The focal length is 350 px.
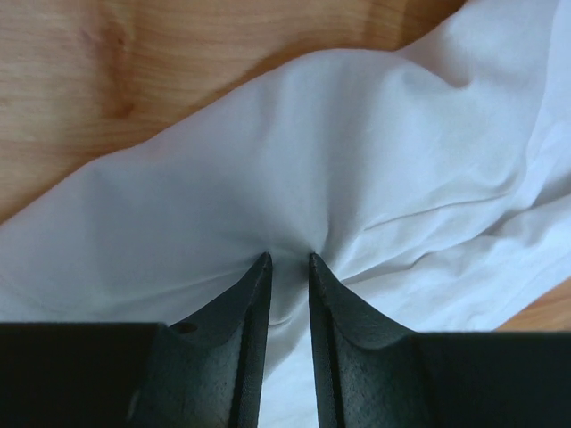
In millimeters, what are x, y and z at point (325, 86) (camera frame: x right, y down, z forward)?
(12, -47, 124)

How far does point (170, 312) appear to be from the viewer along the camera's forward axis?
0.148 metres

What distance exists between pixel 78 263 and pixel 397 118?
0.130 m

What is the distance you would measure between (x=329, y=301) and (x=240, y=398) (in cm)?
3.8

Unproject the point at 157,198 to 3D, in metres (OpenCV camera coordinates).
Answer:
(-0.047, -0.006, 0.123)

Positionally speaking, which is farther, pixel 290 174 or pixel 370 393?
pixel 290 174

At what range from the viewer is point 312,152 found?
0.443 ft

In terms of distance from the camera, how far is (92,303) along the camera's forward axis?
0.432 ft

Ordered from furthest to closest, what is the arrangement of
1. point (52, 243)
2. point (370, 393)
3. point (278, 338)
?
point (278, 338)
point (52, 243)
point (370, 393)

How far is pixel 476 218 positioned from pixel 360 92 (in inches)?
4.08

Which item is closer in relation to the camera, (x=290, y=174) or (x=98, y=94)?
(x=98, y=94)

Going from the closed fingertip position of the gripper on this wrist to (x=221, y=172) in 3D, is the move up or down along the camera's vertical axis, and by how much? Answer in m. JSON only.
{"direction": "up", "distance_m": 0.036}

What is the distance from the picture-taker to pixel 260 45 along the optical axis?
0.108m

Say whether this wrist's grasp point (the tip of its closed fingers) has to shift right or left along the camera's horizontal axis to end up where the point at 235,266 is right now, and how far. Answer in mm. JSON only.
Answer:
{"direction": "left", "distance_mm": 22}

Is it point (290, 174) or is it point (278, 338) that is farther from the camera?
point (278, 338)

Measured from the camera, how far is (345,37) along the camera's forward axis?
11.7 cm

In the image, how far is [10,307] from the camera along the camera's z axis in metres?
0.122

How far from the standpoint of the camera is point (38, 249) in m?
0.115

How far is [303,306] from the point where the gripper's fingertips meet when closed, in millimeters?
33

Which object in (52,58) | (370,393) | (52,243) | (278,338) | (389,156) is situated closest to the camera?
(370,393)

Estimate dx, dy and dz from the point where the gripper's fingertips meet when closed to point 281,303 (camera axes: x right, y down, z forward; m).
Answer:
(-0.004, 0.021, 0.015)

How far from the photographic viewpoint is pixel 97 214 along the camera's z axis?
117mm

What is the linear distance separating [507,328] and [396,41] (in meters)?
0.275

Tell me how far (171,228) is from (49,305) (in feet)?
0.173

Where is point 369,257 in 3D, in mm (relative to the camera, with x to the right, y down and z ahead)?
(38, 20, 168)

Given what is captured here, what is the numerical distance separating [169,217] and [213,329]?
0.065m

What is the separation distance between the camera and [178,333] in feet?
0.232
